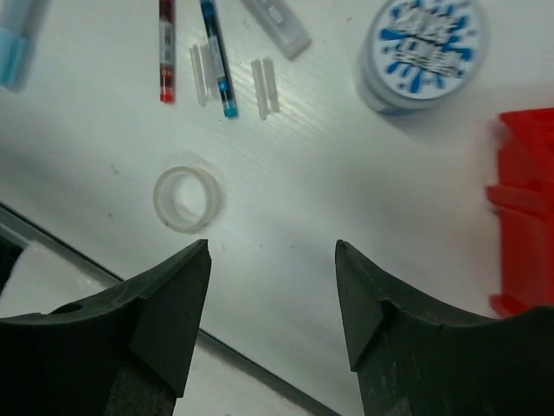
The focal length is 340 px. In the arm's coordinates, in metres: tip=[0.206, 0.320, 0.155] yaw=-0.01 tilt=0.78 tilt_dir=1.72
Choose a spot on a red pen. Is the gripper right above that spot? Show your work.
Red pen: at (164, 68)
Going straight down, the gripper lands at: (302, 213)
Gap right in the image ~ -0.106 m
Gap up in the image ~ 0.113 m
Image right, in the arm's axes = (cos(yaw), sin(yaw)) = (cos(-0.01), sin(-0.01)) = (1.000, -0.010)
Image up, in the arm's axes = (-sin(yaw), cos(yaw)) = (0.010, 1.000)
Move = gap right * image right + gap up * image up = -0.106 * (1.000, -0.010) + 0.113 * (0.010, 1.000) = (-0.105, 0.114) m
Goal = tip + move = (0.206, 0.320) + (-0.105, 0.114) = (0.101, 0.434) m
Distance to move = sqrt((-0.105)**2 + 0.114**2) = 0.155 m
Lined up (within 0.02 m)? 0.155 >= 0.02, so no
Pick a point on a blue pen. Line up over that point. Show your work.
Blue pen: at (228, 90)
Going straight down, the gripper lands at: (302, 213)
Gap right in the image ~ -0.056 m
Gap up in the image ~ 0.095 m
Image right, in the arm's axes = (cos(yaw), sin(yaw)) = (cos(-0.01), sin(-0.01)) = (1.000, -0.010)
Image up, in the arm's axes = (-sin(yaw), cos(yaw)) = (0.010, 1.000)
Move = gap right * image right + gap up * image up = -0.056 * (1.000, -0.010) + 0.095 * (0.010, 1.000) = (-0.055, 0.096) m
Goal = tip + move = (0.206, 0.320) + (-0.055, 0.096) = (0.151, 0.416) m
Distance to move = sqrt((-0.055)**2 + 0.096**2) = 0.111 m
Already lined up (within 0.02 m)? 0.111 >= 0.02, so no
